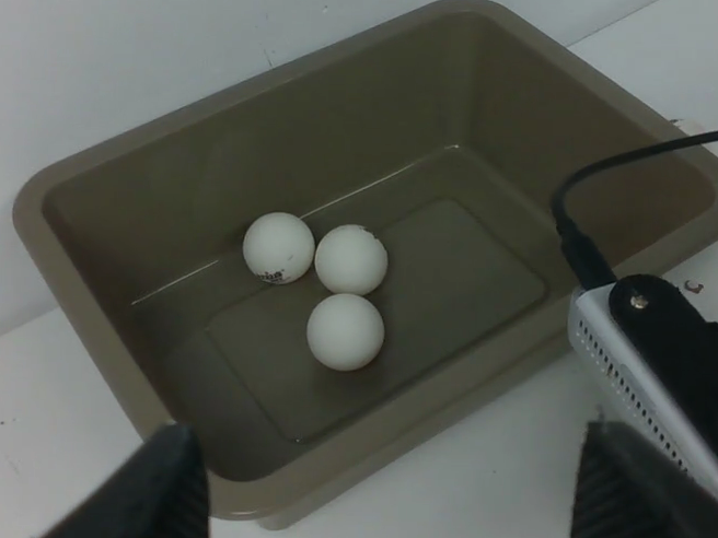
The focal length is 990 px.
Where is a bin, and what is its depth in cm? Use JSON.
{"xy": [429, 85], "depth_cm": 59.4}
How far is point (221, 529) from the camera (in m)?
0.461
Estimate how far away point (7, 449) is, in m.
0.491
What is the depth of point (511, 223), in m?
0.588
